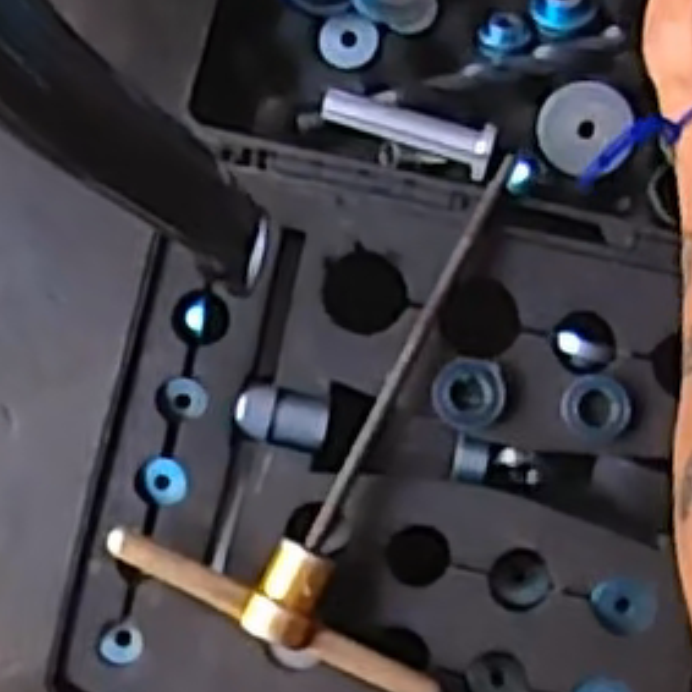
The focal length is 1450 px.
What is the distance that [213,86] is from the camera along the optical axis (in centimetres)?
64.5

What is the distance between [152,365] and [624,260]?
212 millimetres

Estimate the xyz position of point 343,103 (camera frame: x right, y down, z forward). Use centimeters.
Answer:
(-0.1, -10.7, 63.6)

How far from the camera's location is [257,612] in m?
0.61

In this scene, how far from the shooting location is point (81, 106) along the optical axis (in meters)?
0.33

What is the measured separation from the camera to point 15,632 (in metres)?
0.69

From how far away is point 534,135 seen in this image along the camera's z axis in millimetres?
649

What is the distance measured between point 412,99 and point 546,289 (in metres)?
0.11

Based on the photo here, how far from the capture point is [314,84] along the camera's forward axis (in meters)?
0.66

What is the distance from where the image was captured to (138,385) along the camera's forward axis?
643 millimetres

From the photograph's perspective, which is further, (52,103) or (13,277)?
(13,277)

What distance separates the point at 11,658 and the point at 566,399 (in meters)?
0.28

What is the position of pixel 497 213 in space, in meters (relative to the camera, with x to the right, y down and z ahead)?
(0.066, -0.058, 0.631)

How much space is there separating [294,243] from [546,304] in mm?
114

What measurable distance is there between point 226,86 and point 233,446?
16.0 centimetres

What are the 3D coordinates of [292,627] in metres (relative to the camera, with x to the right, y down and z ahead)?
(-0.022, 0.116, 0.611)

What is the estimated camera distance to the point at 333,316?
639mm

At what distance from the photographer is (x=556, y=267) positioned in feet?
2.09

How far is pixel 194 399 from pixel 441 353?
11.1 centimetres

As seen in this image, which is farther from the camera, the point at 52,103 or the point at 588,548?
the point at 588,548
